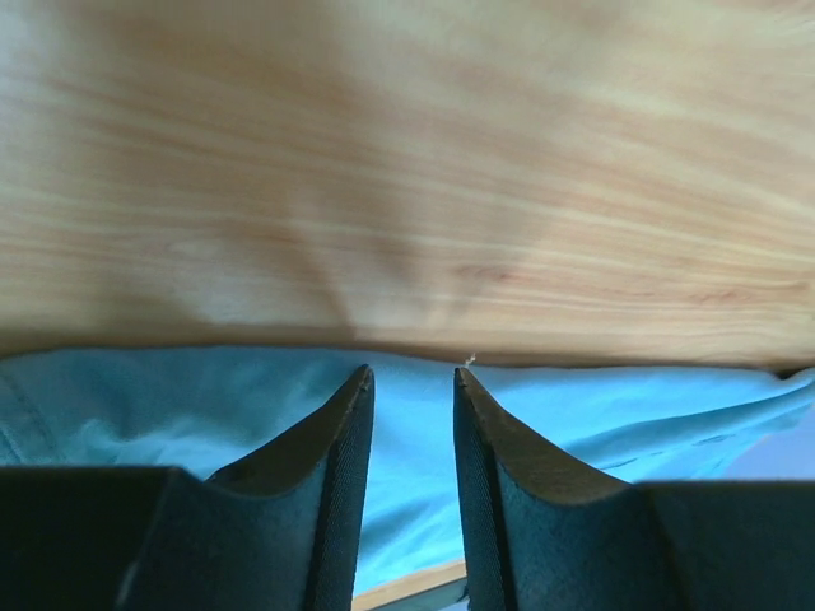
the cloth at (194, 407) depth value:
12.6 centimeters
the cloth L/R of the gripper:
Left
